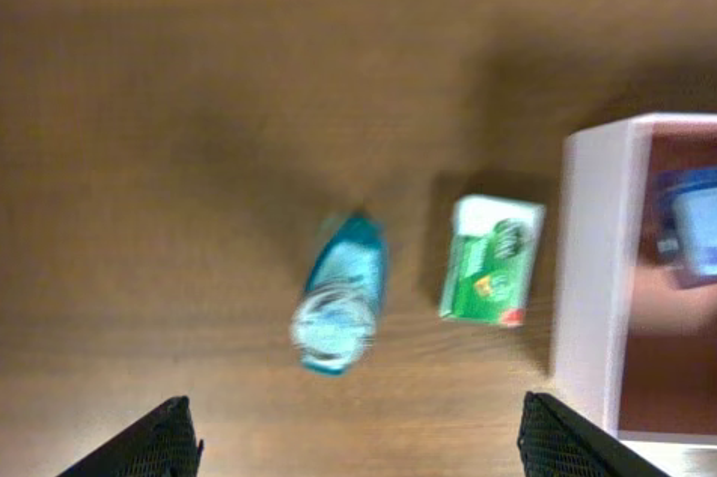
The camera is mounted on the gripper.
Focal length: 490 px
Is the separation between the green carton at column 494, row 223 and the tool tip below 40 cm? Yes
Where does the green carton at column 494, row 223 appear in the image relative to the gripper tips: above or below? Above
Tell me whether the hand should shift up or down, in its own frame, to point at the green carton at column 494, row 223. Down
